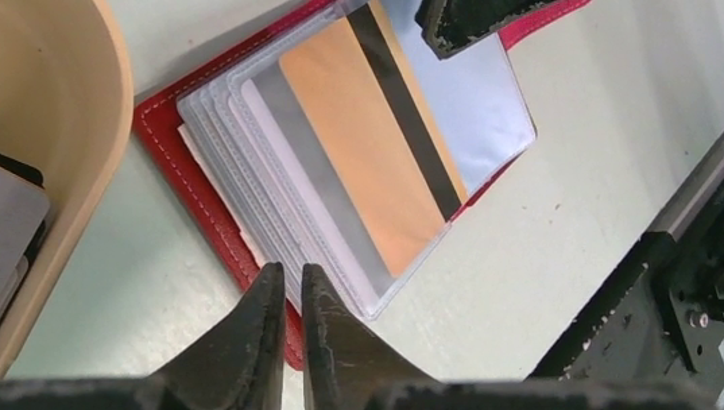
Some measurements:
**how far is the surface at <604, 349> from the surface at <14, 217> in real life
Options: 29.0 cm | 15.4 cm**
29.0 cm

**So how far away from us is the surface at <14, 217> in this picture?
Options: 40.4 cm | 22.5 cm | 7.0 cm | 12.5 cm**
12.5 cm

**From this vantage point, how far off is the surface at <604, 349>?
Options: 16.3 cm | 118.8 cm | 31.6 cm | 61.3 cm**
31.6 cm

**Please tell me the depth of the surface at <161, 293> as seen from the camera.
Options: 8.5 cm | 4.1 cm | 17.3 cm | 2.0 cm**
17.3 cm

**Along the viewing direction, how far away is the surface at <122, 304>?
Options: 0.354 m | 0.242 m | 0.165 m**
0.165 m

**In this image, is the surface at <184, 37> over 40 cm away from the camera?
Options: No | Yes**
No

